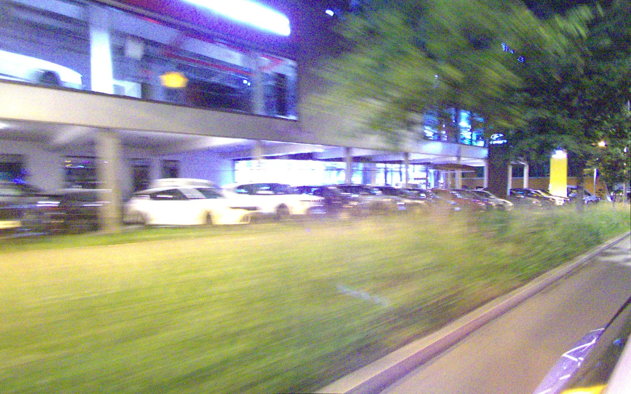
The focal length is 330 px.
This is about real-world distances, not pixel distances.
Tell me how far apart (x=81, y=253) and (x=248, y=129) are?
928 cm

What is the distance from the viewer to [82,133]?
12638mm

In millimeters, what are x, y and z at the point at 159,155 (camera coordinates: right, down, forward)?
(-11258, -2700, 24247)

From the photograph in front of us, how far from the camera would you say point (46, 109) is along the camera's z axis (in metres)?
9.78

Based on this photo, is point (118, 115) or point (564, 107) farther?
point (564, 107)

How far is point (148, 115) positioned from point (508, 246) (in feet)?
37.8

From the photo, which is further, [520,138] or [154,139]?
[154,139]

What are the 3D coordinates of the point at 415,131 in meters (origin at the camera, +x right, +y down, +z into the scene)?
(1.97, -1.13, 6.18)

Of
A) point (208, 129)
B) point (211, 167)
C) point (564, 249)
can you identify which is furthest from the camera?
point (211, 167)

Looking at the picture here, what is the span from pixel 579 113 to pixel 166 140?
20074 mm

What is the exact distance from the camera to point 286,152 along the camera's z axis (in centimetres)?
2240

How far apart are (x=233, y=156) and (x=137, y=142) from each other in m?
7.87

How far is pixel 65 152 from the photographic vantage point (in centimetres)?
2018

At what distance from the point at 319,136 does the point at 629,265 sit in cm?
1243

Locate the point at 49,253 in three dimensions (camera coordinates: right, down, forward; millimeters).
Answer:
(-4581, 1015, 5713)

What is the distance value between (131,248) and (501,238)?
7519mm

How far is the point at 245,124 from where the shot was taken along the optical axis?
14047 millimetres

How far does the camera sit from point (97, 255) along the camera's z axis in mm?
5798

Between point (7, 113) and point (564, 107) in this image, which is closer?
point (7, 113)

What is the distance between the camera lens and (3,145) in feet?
59.6

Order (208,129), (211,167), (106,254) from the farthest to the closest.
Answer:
(211,167) → (208,129) → (106,254)

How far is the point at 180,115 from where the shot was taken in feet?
40.4

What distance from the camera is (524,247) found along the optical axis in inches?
233
